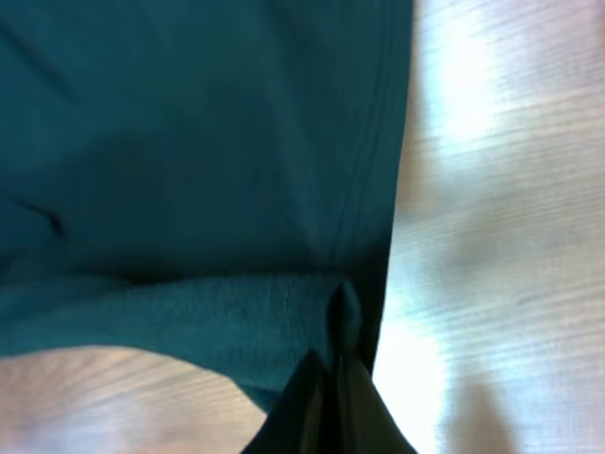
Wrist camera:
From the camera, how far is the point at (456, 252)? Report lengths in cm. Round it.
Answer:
36 cm
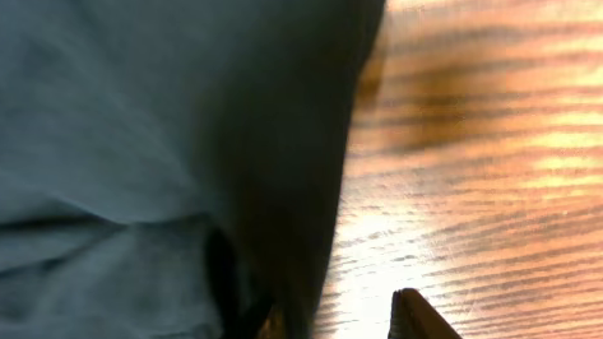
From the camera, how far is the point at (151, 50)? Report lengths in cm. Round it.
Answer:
13 cm
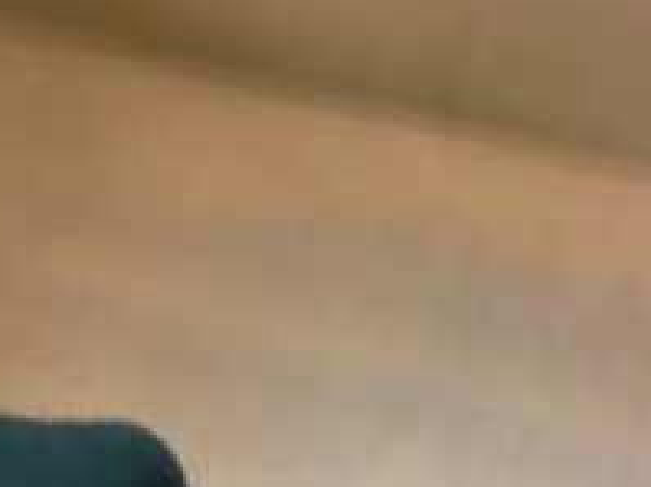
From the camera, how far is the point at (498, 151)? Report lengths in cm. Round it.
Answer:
57 cm
